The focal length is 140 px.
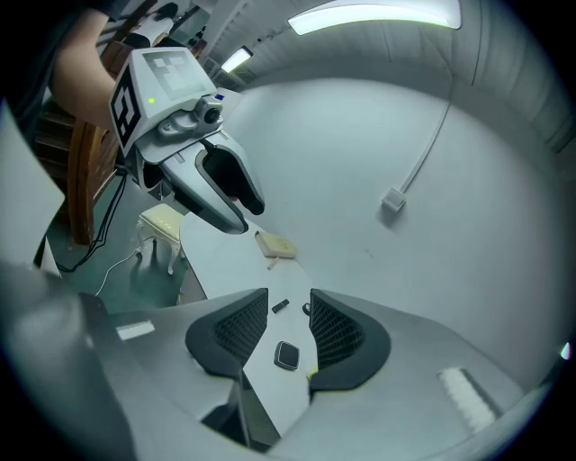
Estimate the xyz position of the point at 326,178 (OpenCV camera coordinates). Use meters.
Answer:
(0.225, -0.289, 0.774)

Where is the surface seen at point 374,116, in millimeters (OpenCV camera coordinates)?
(539, -692, 626)

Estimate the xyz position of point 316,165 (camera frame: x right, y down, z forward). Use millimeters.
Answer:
(179, -401, 828)

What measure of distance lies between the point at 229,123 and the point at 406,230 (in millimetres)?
2850

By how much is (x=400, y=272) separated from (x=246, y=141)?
1833mm

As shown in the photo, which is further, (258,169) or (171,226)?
(258,169)

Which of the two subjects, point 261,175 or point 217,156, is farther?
point 261,175

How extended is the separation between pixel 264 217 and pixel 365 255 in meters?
0.73

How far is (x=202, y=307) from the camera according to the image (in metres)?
0.06

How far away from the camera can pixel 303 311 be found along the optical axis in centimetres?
48.2

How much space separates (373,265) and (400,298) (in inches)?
8.15

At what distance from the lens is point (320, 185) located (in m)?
0.79

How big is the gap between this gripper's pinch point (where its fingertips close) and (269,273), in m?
0.48

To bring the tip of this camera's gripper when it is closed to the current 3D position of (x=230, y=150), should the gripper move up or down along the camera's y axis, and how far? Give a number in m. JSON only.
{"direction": "up", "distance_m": 0.146}

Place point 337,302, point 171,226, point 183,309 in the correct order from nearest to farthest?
point 183,309
point 337,302
point 171,226

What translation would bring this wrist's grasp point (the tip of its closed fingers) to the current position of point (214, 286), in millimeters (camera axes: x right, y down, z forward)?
(-208, 121, 243)

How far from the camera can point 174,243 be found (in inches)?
31.19

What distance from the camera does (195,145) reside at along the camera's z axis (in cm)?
10.1

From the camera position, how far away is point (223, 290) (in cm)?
36.0

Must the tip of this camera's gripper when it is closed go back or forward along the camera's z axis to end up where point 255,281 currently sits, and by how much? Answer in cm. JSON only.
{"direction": "forward", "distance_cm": 36.4}

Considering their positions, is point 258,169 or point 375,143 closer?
point 375,143

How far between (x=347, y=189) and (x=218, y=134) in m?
0.70

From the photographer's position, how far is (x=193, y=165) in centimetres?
9.3

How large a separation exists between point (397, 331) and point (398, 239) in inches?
25.85

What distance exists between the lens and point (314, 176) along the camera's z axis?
82.3 cm

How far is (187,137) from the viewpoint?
0.10 metres

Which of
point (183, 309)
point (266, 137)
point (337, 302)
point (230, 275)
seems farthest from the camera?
point (266, 137)
